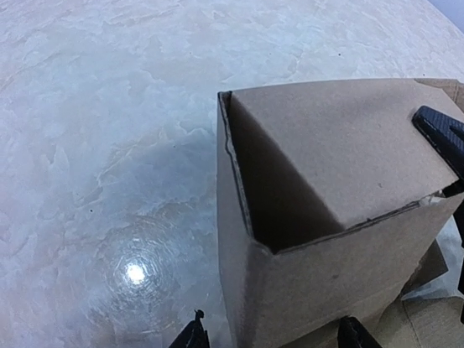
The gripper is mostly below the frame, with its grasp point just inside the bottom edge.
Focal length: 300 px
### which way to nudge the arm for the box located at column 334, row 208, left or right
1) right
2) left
1) right

